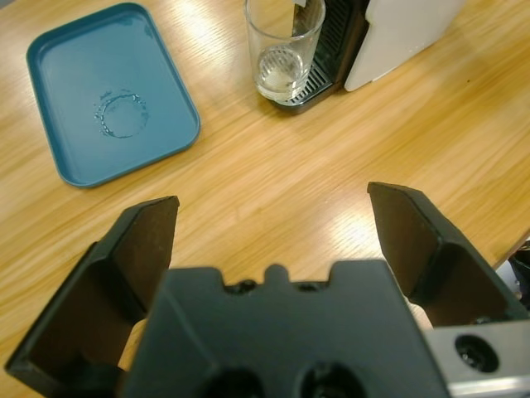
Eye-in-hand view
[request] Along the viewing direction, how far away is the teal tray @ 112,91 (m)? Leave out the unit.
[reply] 0.307
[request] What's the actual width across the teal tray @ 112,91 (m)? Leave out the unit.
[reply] 0.170
